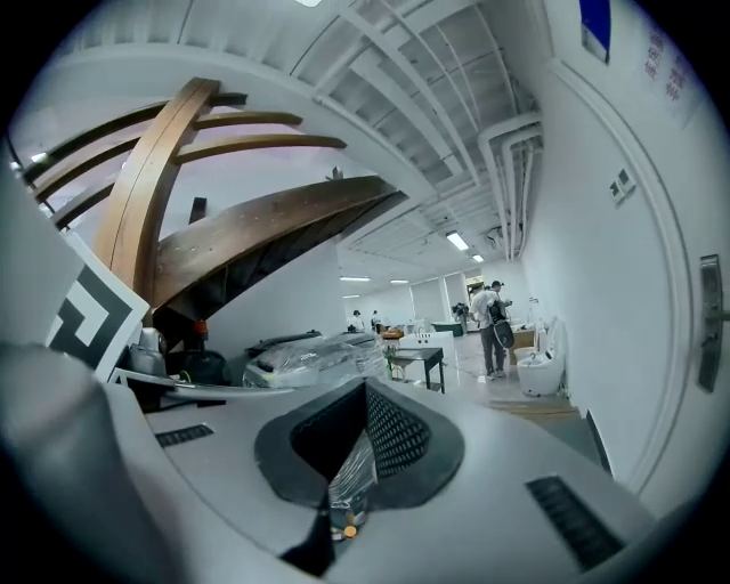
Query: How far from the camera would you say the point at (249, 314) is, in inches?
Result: 59.2
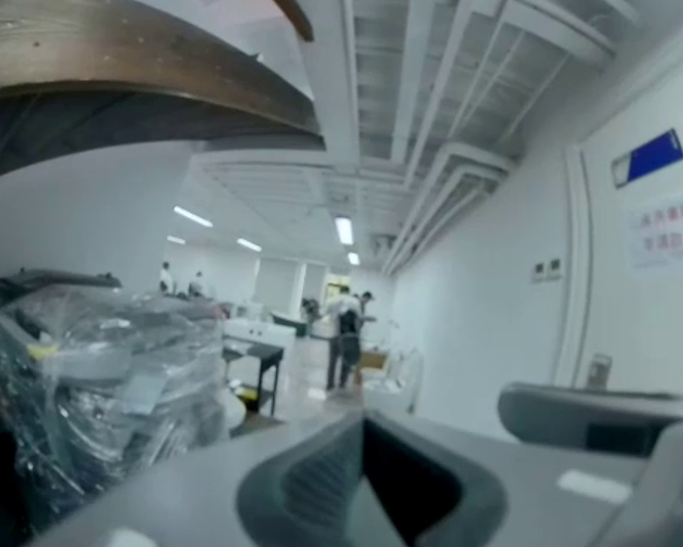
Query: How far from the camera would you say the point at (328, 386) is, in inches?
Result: 122.3
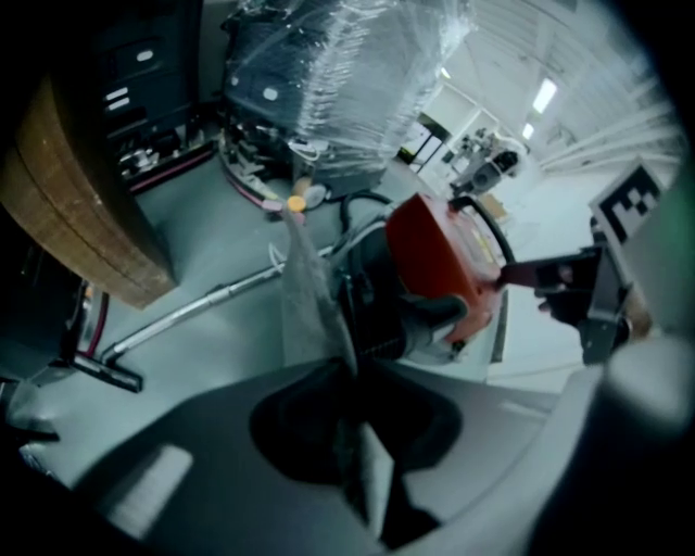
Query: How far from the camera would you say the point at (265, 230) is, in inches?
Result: 21.2
